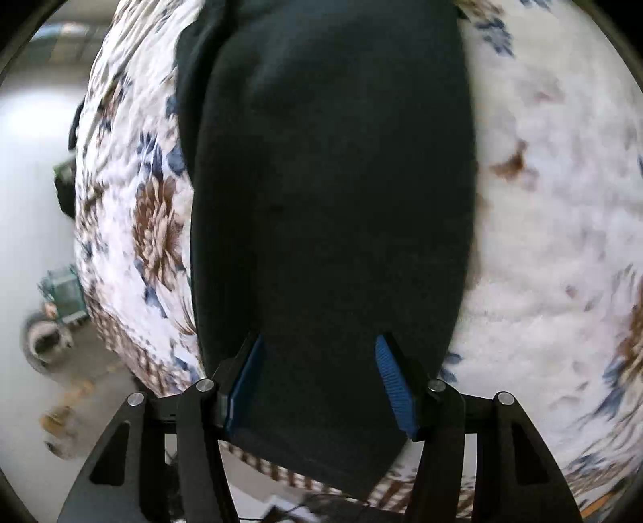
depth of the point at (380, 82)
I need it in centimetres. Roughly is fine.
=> 13
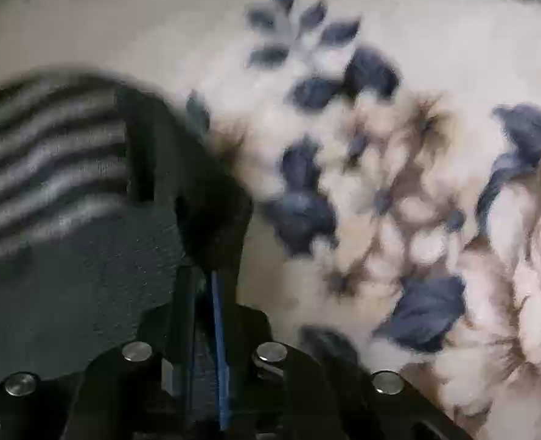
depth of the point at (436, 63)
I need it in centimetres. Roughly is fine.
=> 19
